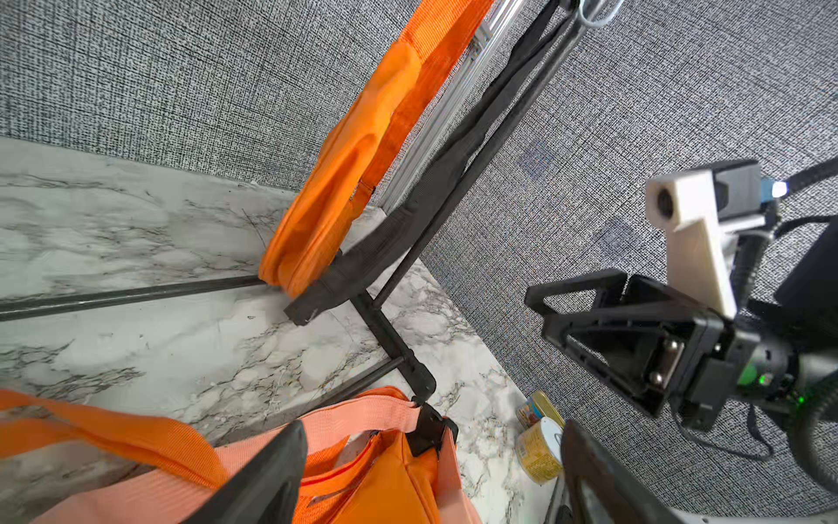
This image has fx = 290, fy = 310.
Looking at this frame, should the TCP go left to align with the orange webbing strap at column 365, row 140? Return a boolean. true
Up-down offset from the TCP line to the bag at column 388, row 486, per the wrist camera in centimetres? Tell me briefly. About 20.8 cm down.
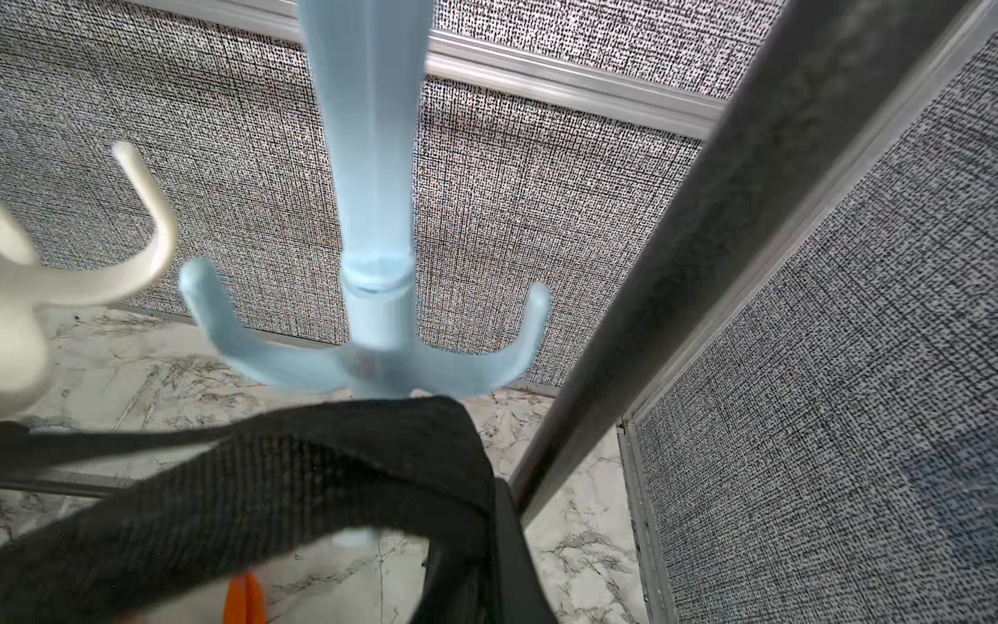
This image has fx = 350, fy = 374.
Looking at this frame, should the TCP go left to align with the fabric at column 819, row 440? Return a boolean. false
